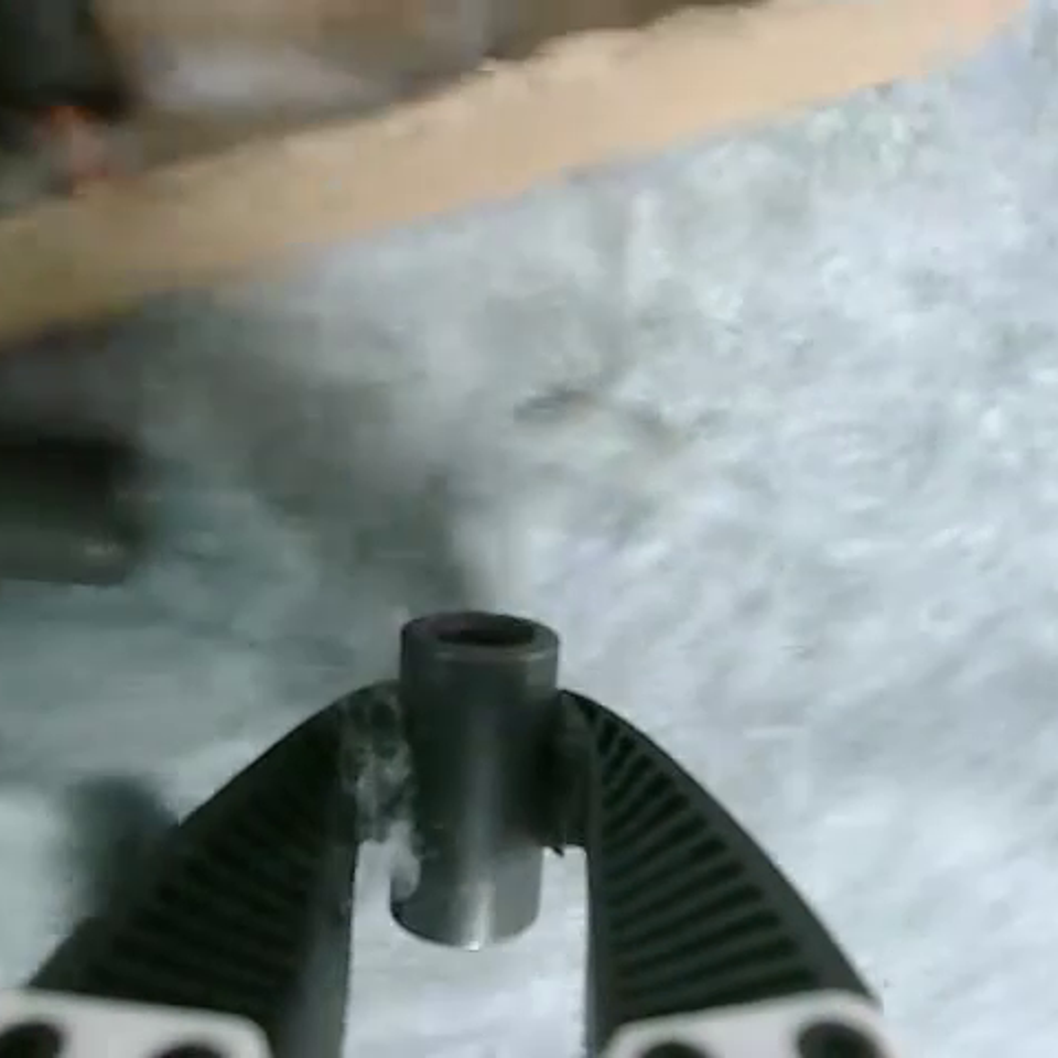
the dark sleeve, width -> roughly 1.6 cm
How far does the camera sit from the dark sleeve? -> roughly 11.2 cm
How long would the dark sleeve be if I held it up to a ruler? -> roughly 3.9 cm
